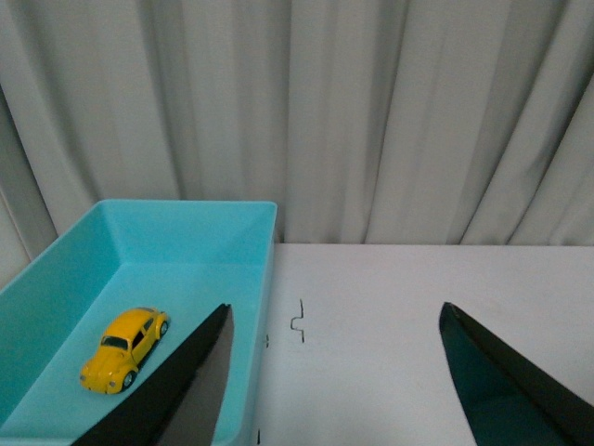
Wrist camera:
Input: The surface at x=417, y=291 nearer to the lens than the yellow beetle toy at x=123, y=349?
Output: No.
